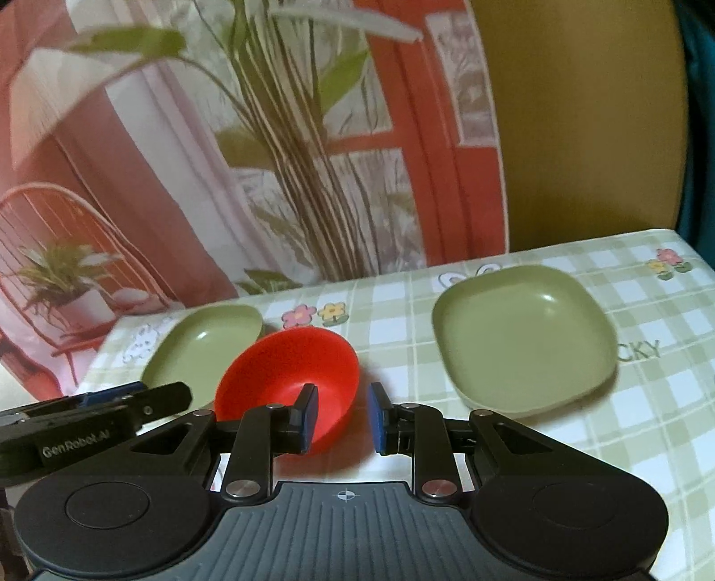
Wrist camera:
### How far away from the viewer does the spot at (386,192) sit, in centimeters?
I'd estimate 35.8cm.

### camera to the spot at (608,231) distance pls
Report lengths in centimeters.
Its depth is about 34.3cm.

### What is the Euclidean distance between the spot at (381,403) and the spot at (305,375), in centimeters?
Estimated: 18.7cm.

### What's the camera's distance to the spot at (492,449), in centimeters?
Estimated at 6.6cm.

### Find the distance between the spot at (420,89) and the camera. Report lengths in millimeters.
Roughly 272mm from the viewpoint.

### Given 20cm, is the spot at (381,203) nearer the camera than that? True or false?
False

